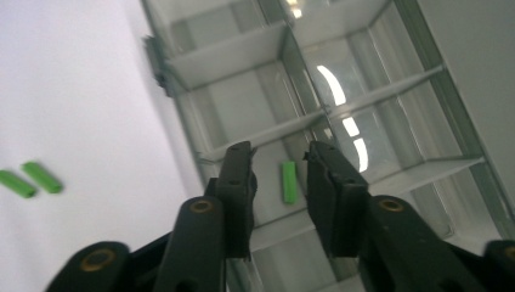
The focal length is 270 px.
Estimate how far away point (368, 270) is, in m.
0.067
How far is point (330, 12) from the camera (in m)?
0.136
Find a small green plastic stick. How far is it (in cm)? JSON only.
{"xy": [34, 170], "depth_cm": 15.8}
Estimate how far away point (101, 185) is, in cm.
16.1
